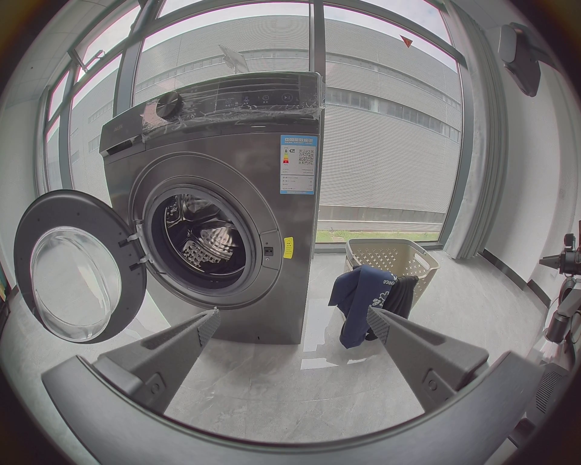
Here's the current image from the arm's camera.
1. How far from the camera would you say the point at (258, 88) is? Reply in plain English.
About 21.5 cm from the camera.
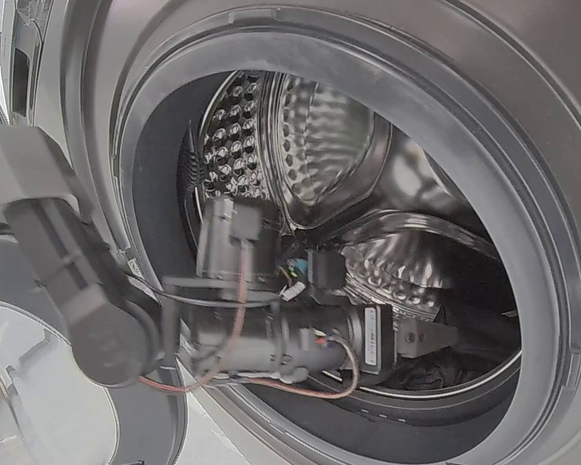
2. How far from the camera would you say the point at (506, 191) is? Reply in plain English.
About 8.2 cm from the camera.
